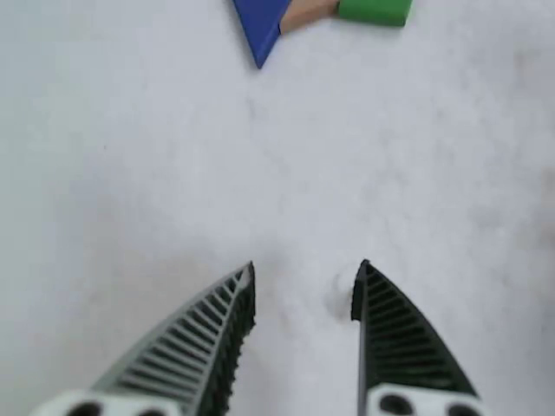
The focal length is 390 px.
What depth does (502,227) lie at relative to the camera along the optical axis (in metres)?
0.159

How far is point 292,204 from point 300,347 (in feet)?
0.204

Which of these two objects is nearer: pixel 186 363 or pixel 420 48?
pixel 186 363

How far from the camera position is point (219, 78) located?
0.680 ft

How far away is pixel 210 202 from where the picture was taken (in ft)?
0.621

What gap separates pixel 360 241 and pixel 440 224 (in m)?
0.034

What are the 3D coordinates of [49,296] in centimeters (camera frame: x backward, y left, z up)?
(-19.5, 11.3, -4.3)

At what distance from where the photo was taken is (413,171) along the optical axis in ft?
0.566

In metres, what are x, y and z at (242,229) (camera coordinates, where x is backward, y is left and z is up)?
(-0.182, 0.016, -0.009)

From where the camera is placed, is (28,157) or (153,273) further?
(28,157)

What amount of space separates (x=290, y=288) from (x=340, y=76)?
0.105 metres

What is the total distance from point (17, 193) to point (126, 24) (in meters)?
0.115

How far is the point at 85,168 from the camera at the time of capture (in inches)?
8.29

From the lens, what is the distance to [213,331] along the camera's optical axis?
0.099 meters

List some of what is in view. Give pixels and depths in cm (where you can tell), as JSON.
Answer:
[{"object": "dark blue triangle", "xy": [260, 26], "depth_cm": 20.5}, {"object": "green square", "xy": [373, 10]}]

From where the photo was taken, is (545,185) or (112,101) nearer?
(545,185)

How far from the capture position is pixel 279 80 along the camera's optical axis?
0.199 meters

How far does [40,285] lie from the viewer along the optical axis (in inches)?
7.78
